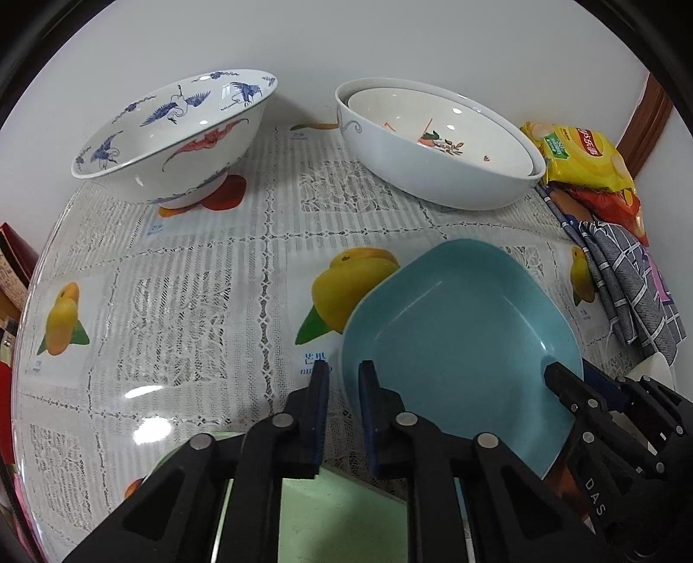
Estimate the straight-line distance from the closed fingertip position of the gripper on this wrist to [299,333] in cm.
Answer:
3.0

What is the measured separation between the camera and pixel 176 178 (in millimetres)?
130

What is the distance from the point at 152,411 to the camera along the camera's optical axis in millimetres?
112

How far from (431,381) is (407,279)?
0.057 meters

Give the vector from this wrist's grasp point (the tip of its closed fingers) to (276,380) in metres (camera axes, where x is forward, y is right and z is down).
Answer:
(0.000, -0.034, 0.006)

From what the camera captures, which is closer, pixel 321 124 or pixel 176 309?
pixel 176 309

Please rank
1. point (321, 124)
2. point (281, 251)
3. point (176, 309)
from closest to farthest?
point (176, 309) → point (281, 251) → point (321, 124)

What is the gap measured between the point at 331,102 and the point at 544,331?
30.2 cm

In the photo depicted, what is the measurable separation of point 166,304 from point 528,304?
236 mm

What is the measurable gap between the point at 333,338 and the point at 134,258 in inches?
6.39

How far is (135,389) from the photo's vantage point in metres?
0.115

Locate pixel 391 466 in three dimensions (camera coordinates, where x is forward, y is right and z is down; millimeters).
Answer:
(66, 14, 48)

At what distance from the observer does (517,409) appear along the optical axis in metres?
0.129

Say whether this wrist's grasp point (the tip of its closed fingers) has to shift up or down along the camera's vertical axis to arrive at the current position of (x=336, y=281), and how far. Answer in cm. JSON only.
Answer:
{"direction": "up", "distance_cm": 4.6}

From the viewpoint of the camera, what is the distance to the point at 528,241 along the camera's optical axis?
19.6cm

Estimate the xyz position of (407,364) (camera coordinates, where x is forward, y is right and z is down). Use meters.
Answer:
(0.137, 0.035, 0.033)

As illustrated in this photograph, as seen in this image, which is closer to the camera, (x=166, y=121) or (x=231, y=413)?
(x=231, y=413)

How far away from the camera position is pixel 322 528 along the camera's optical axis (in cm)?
9.0

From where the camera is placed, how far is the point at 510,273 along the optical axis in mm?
149

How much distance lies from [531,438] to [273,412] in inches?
6.05

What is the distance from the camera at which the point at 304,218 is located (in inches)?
7.21

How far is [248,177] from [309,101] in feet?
0.421

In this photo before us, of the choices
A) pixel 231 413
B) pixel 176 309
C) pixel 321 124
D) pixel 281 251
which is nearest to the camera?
pixel 231 413

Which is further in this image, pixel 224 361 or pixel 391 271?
pixel 391 271

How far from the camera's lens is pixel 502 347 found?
0.474 feet

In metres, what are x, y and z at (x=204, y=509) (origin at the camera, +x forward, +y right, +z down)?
(0.044, -0.034, 0.051)

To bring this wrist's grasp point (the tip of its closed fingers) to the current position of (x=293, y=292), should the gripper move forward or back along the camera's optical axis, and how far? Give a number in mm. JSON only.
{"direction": "forward", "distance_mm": 21}
